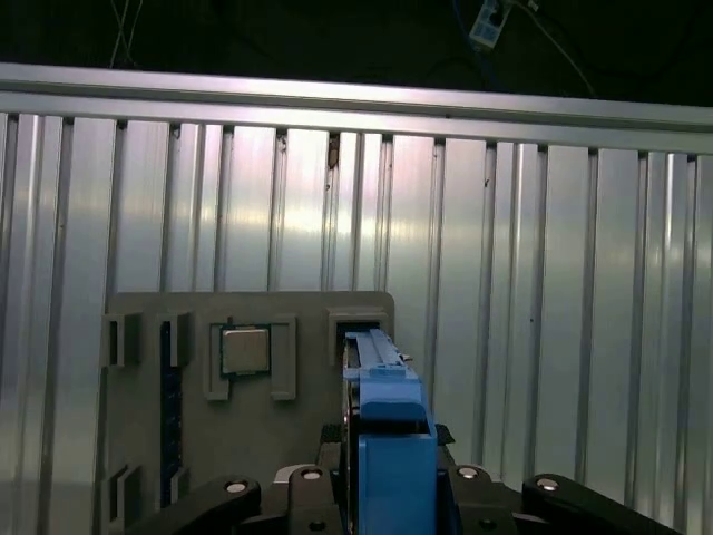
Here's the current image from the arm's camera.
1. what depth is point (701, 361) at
about 13.4 in
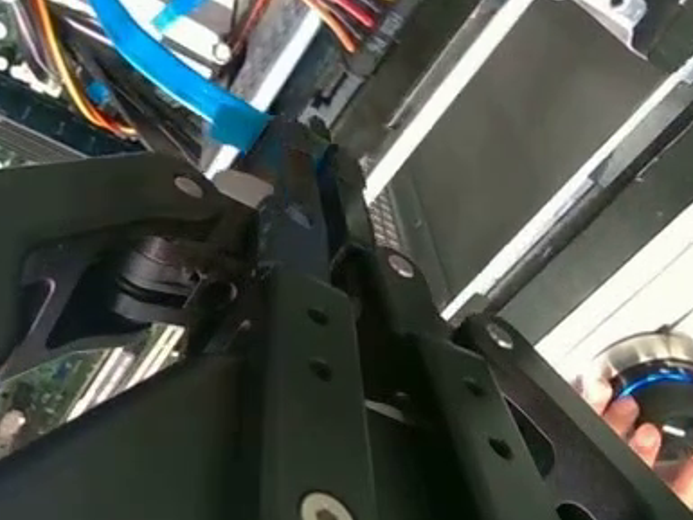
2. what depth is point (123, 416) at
about 2.8 in
